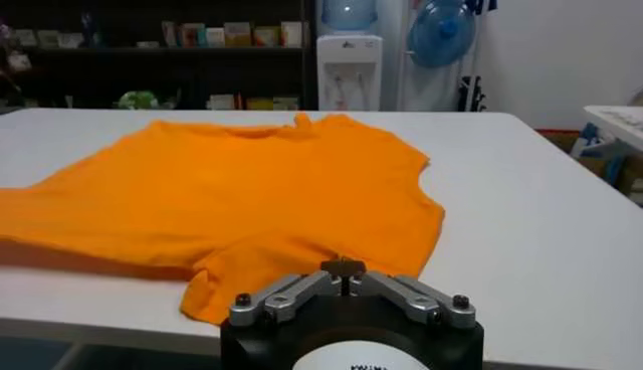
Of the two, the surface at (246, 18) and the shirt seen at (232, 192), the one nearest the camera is the shirt seen at (232, 192).
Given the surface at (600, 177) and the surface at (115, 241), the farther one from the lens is the surface at (600, 177).
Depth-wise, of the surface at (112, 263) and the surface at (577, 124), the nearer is the surface at (112, 263).
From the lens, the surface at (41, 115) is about 31.2 inches away.
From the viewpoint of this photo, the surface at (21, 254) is 13.0 inches away.
